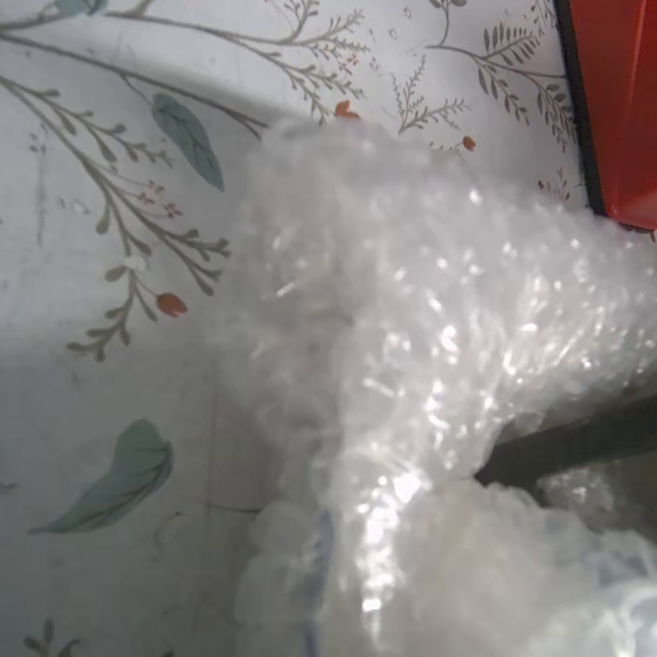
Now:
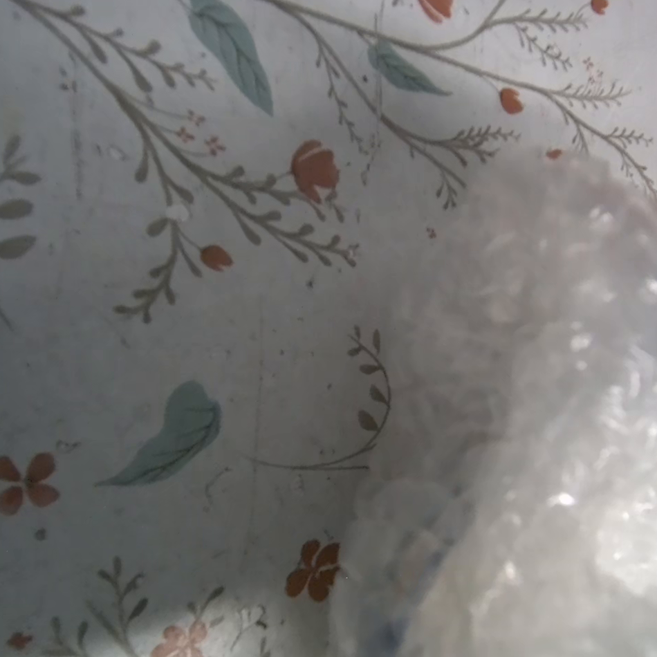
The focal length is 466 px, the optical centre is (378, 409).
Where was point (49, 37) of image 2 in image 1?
[23, 109]
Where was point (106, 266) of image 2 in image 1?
[62, 305]
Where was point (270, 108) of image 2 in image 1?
[221, 186]
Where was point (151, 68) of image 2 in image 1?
[116, 144]
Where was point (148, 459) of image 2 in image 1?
[93, 502]
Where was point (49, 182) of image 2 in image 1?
[10, 226]
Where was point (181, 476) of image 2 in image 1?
[129, 521]
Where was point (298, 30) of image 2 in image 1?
[244, 132]
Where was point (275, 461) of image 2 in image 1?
[229, 504]
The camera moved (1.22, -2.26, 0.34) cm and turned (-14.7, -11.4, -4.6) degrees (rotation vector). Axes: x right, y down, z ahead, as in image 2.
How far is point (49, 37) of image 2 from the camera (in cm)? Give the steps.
In image 1: (23, 109)
Lens distortion: small, but non-square pixels can throw off triangulation
Depth ≈ 8.6 cm
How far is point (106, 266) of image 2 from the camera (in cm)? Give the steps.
In image 1: (62, 305)
Lens distortion: small, but non-square pixels can throw off triangulation
Depth ≈ 9.5 cm
